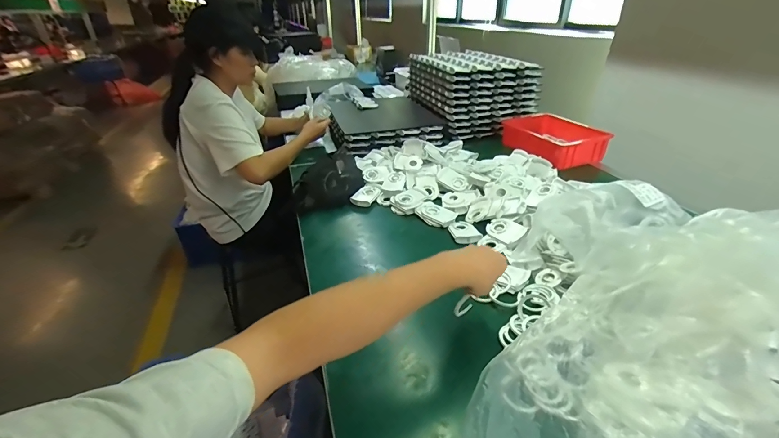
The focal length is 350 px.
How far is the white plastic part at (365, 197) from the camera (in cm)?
91.9
